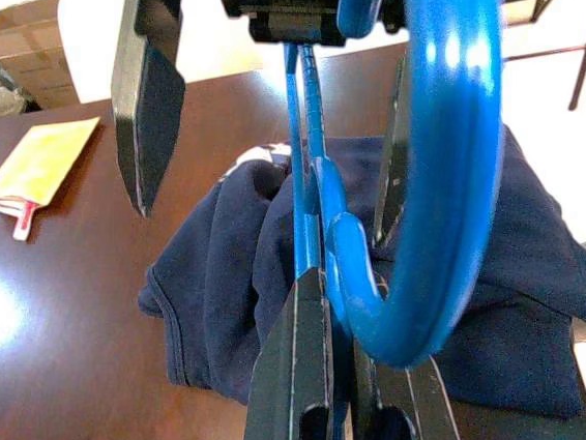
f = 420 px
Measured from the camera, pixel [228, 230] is 0.30 meters away.
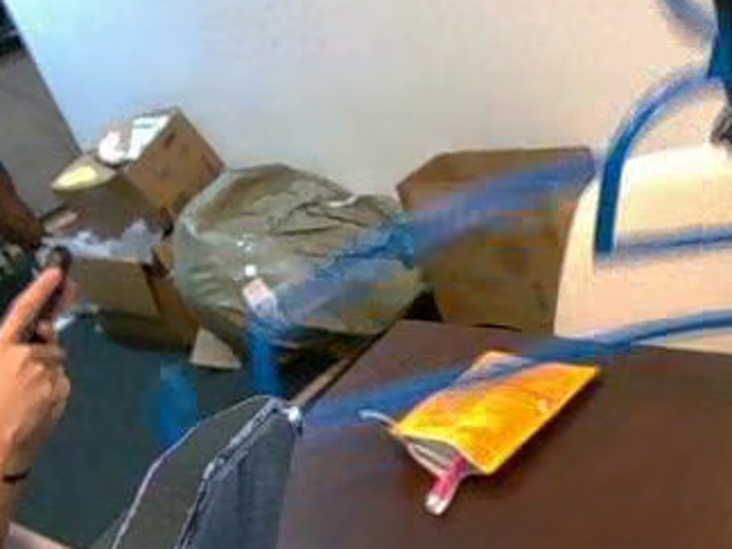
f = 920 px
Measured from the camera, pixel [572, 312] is 0.88 meters away.
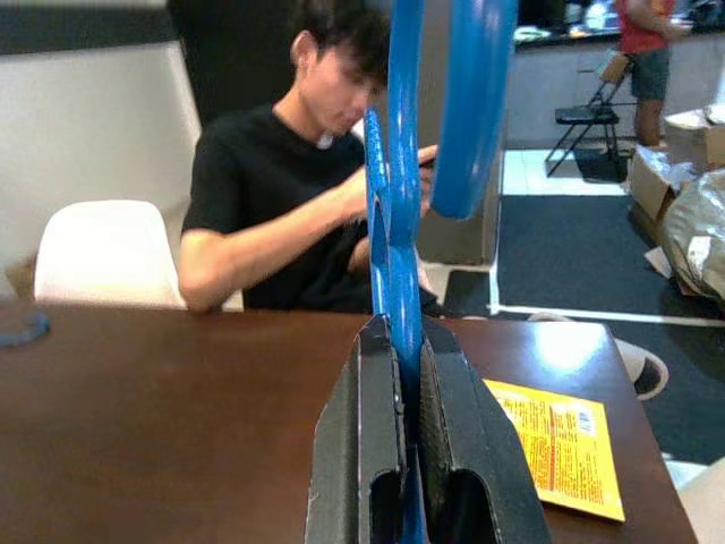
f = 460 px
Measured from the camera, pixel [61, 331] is 0.62 meters away.
